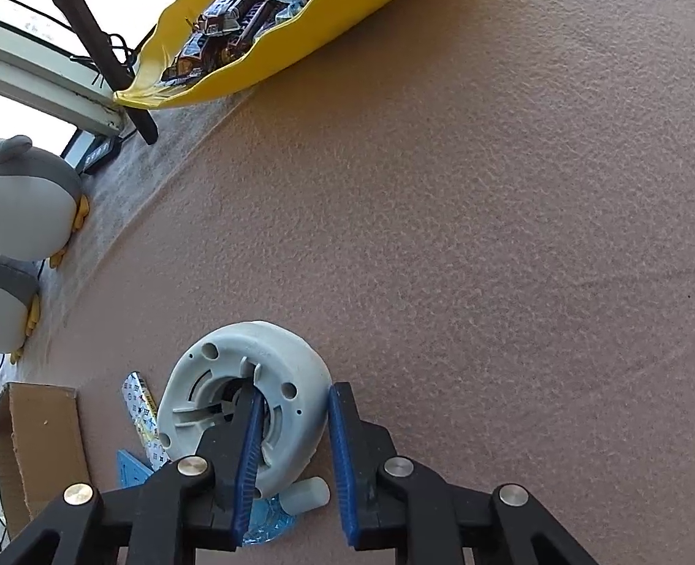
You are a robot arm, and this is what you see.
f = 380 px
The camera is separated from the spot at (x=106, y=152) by 31.3cm.
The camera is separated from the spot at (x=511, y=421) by 11.4cm.
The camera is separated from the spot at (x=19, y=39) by 20.4cm.
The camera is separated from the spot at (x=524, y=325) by 12.0cm.
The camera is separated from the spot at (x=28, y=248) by 30.1cm.
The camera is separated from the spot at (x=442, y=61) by 15.5cm.
